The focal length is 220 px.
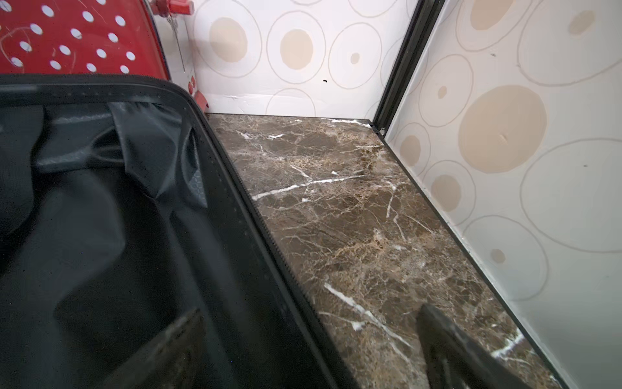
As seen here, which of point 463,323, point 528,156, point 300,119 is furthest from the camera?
point 300,119

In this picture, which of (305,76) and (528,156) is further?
(305,76)

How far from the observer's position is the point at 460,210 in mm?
344

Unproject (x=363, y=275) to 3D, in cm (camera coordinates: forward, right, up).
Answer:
(22.1, 5.4, -7.8)

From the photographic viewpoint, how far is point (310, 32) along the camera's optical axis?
36.7 cm

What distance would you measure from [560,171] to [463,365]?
285mm

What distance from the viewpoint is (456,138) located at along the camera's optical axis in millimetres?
345

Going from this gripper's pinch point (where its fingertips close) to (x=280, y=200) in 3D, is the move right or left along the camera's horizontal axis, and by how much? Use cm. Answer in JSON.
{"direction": "left", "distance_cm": 3.8}

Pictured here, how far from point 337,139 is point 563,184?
0.923ft

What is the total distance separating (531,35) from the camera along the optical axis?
25.1 centimetres

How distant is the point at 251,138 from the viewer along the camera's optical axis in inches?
13.56

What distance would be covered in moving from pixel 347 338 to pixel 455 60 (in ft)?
1.31

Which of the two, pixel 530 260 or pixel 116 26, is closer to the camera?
pixel 116 26

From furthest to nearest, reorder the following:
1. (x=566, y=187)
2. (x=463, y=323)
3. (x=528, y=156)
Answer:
(x=528, y=156), (x=566, y=187), (x=463, y=323)

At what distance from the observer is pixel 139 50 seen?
194mm

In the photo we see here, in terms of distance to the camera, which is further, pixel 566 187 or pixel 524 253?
pixel 524 253

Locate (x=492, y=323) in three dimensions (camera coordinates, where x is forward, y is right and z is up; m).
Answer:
(0.210, 0.176, -0.117)

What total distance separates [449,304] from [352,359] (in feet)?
0.38

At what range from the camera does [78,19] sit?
172 mm

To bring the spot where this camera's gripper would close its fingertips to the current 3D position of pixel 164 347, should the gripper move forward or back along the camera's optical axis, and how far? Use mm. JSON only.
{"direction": "back", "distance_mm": 26}

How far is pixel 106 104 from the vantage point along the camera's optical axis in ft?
0.58

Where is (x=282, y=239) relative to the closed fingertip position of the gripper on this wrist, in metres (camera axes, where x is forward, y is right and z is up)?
(0.138, -0.031, 0.004)

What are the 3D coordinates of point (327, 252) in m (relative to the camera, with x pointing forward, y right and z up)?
(0.232, 0.018, -0.059)

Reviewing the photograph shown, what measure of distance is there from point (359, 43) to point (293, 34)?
0.394 feet

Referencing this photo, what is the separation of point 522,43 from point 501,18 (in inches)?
1.92

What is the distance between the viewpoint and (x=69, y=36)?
0.18 m

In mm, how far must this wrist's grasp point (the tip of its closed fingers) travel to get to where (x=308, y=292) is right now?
111
